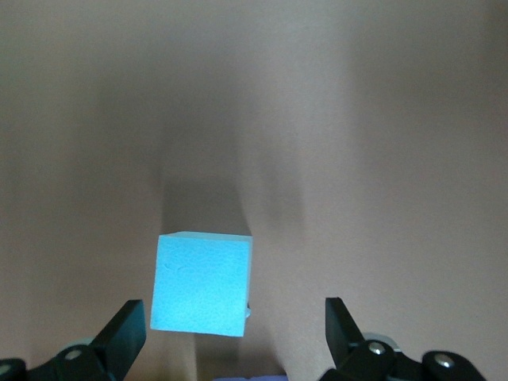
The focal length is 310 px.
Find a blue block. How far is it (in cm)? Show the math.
Location: (202, 267)
Opposite edges: (154, 279), (248, 286)
Apparent size = sqrt((248 - 154)^2 + (286 - 279)^2) = 94 px
Real size: about 6.0 cm
Depth = focal length * real size / apparent size = 310 * 6.0 / 94 = 19.8 cm
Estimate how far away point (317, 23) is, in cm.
27.5
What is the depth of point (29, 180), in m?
0.267
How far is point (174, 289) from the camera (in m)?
0.194
